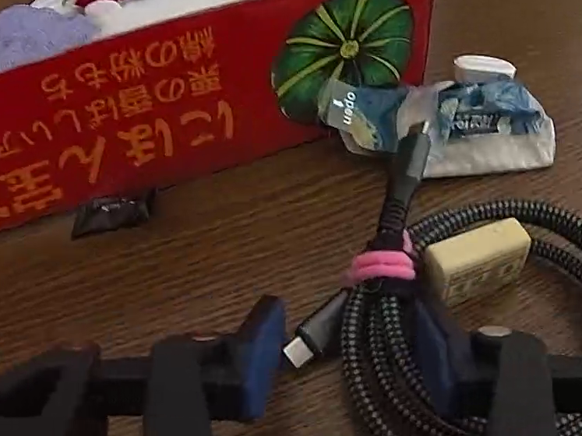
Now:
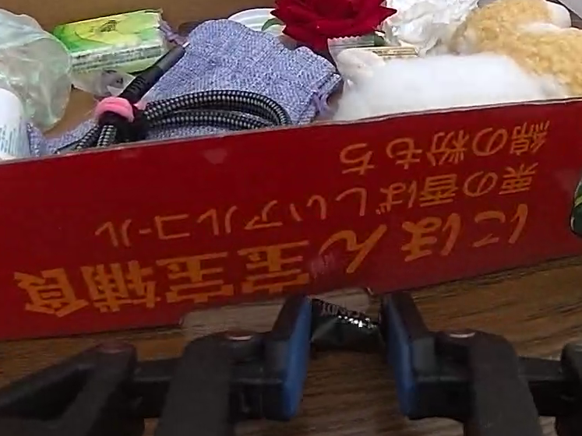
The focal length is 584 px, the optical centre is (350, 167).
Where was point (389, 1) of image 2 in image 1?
out of view
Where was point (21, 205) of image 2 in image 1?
out of view
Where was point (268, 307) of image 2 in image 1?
[40, 220]
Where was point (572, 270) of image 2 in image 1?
[299, 151]
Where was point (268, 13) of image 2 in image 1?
out of view
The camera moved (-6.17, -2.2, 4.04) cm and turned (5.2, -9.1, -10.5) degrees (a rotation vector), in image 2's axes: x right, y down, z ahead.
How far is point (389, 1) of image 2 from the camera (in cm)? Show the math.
Match in image 1: out of view, so can't triangulate
Depth by eye ~ 31.2 cm
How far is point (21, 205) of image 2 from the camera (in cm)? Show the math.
Match in image 1: out of view, so can't triangulate
Depth by eye ~ 12.2 cm
